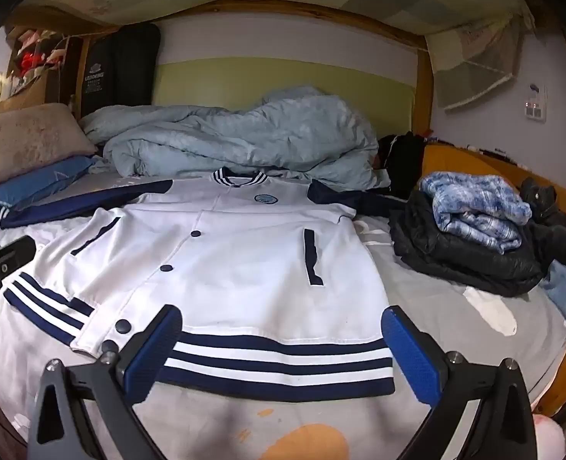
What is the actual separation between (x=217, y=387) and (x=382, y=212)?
1.632 feet

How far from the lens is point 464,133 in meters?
0.804

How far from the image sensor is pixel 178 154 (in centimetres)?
72.9

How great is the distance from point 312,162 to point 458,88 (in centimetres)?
81.5

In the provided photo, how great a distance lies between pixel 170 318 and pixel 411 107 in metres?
1.475

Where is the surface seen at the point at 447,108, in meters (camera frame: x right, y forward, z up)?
(0.788, 0.817, 0.597)

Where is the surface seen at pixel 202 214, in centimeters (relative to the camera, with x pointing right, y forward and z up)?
(-16.6, 46.6, 3.3)

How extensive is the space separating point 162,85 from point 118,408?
1372 mm

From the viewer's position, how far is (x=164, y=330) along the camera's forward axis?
8.4 cm

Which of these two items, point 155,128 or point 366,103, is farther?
point 366,103

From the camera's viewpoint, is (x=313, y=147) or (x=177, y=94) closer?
(x=313, y=147)

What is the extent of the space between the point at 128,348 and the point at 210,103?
1224mm

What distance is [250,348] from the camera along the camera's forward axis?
0.189 meters

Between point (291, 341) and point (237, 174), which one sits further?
point (237, 174)

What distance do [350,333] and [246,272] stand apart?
0.477 ft

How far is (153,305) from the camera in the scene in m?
0.220

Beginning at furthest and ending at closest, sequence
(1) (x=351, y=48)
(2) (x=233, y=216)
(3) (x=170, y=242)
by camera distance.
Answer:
(1) (x=351, y=48)
(2) (x=233, y=216)
(3) (x=170, y=242)

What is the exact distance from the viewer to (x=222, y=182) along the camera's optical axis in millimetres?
706

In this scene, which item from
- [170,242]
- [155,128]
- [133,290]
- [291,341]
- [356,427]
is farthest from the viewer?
[155,128]

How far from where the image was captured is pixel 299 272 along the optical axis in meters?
0.289

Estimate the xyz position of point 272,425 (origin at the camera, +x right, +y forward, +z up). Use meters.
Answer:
(-0.008, 0.134, -0.149)

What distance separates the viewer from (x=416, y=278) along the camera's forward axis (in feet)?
1.002

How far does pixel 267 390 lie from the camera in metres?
0.160
